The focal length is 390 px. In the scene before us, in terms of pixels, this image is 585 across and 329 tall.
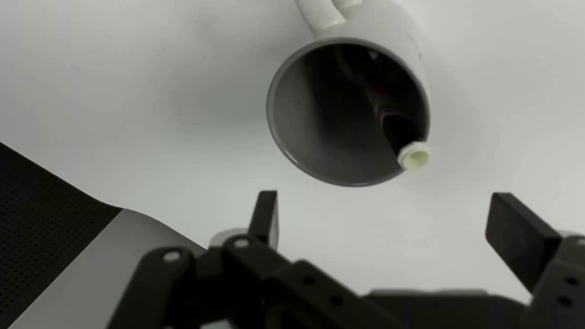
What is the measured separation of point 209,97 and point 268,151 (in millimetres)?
76

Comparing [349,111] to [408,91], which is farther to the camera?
[349,111]

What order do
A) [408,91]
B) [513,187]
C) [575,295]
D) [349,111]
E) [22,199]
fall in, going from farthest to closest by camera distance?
[22,199]
[513,187]
[349,111]
[408,91]
[575,295]

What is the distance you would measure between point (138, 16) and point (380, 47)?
25.7 centimetres

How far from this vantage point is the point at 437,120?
1.056 ft

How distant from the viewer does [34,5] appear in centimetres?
36.9

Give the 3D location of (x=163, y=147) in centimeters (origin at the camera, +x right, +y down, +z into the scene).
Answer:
(-13.8, -1.8, 42.7)

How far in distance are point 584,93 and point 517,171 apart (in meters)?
0.08

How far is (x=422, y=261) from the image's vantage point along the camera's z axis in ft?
1.38

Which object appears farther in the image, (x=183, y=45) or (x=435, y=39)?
(x=183, y=45)

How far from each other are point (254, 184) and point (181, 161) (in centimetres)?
8.4

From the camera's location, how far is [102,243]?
0.80 m

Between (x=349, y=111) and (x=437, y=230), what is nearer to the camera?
(x=349, y=111)

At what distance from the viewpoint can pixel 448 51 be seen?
28.7 centimetres

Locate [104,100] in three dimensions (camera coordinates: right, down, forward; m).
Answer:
(-0.193, -0.065, 0.412)

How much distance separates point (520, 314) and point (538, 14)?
0.25 m

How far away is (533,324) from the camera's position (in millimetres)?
73

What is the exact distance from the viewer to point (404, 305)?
0.09m

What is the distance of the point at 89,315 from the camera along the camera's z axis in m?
0.72

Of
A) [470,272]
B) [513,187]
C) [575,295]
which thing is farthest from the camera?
[470,272]

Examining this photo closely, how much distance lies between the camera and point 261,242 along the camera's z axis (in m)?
0.12

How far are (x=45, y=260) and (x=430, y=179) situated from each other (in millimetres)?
670

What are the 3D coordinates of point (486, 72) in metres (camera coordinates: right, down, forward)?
(0.146, -0.069, 0.288)
